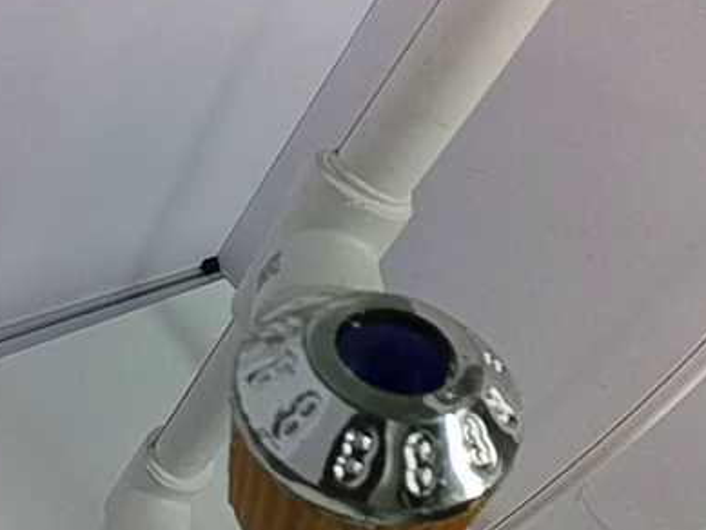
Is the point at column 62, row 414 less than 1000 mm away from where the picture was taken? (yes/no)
Yes
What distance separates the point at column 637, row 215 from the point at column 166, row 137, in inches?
It's about 21.8 in.
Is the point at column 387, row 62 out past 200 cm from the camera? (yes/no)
No
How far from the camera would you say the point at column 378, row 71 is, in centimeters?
Roughly 81.0 cm from the viewpoint.
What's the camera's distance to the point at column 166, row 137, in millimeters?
I'd estimate 657 mm.
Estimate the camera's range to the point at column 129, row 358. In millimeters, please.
Looks like 708 mm.
